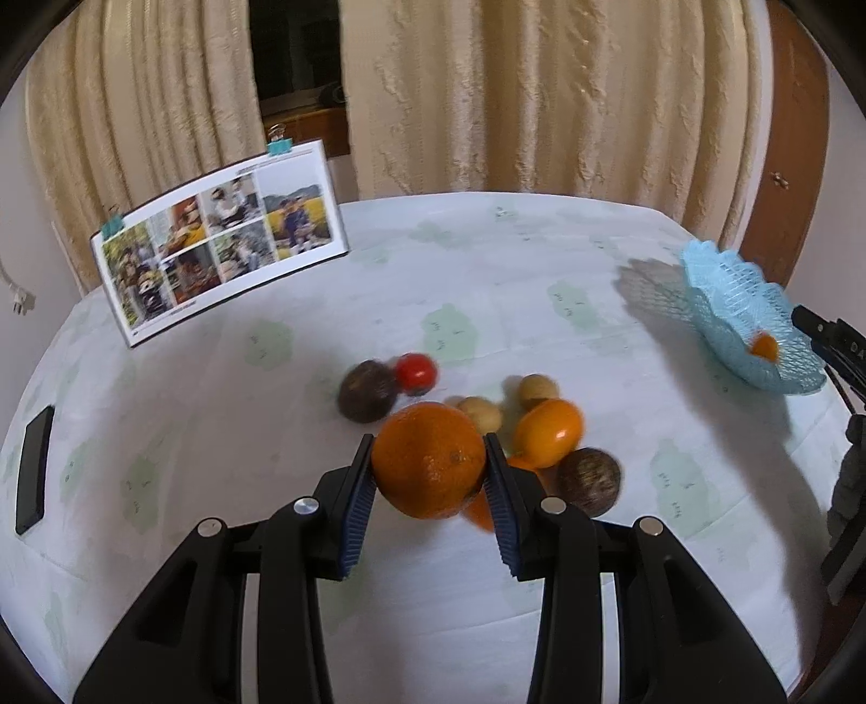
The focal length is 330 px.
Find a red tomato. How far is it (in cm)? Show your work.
Pixel: (415, 373)
Edges: (397, 380), (437, 367)
Apparent size = sqrt((437 - 397)^2 + (380 - 367)^2) = 42 px
Real size ≈ 2.8 cm
Depth = focal length * real size / apparent size = 330 * 2.8 / 42 = 22.0 cm
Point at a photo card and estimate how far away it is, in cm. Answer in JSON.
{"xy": [216, 243], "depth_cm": 29.3}
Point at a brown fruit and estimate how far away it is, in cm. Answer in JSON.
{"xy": [589, 481], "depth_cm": 14.6}
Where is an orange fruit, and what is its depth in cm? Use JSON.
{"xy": [548, 433], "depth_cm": 16.4}
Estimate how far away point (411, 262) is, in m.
0.348
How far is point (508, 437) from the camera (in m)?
0.199
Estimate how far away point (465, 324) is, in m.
0.274
